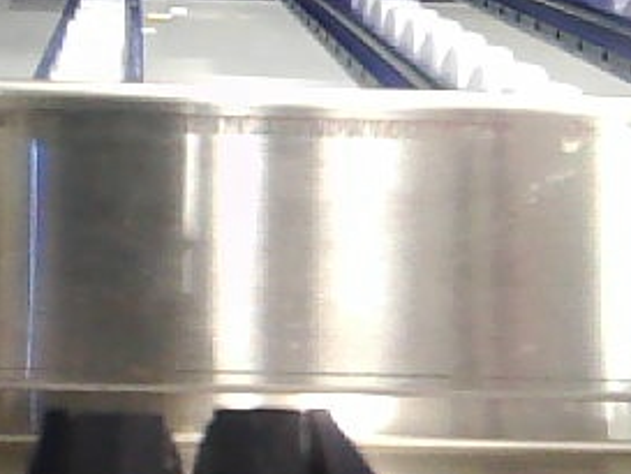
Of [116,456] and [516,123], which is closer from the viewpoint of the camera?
[116,456]

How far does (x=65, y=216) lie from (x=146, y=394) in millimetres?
43

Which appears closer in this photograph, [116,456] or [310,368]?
[116,456]

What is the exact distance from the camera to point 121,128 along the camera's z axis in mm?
224

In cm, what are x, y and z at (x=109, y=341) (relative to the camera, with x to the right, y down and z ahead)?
(-4.3, 2.2, 23.6)

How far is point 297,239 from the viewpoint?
237 mm

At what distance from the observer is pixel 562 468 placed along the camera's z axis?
0.854 ft

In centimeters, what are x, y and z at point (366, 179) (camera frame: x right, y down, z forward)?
(1.0, -1.2, 23.6)

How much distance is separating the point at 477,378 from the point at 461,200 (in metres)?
0.041

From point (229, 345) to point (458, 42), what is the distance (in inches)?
9.39

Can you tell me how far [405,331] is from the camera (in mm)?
248

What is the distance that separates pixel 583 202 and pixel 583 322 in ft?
0.089

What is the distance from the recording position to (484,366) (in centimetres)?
25.4

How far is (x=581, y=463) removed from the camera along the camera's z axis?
262 mm

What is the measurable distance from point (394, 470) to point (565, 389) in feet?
0.136

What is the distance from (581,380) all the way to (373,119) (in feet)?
0.249

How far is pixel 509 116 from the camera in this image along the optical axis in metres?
0.235

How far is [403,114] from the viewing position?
0.759 ft

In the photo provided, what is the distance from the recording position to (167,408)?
23.7cm

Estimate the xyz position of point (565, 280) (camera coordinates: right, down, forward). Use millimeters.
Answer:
(52, 9, 250)
